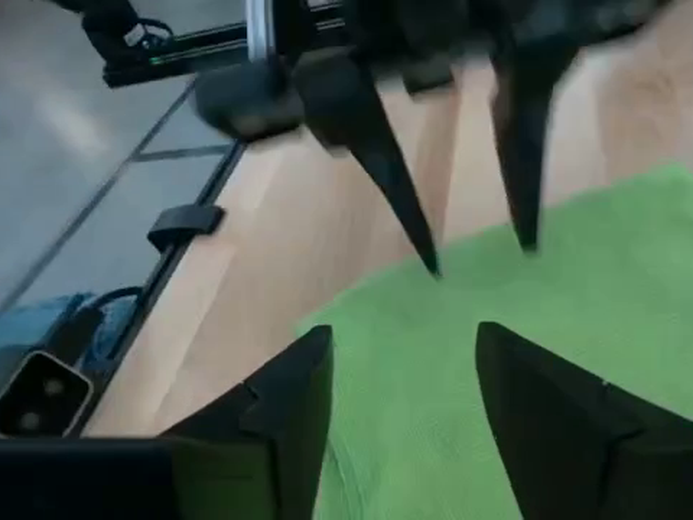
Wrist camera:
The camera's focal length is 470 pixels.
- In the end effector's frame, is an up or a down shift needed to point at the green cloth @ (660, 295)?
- Down.
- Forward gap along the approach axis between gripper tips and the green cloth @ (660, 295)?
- ~10.0 centimeters.
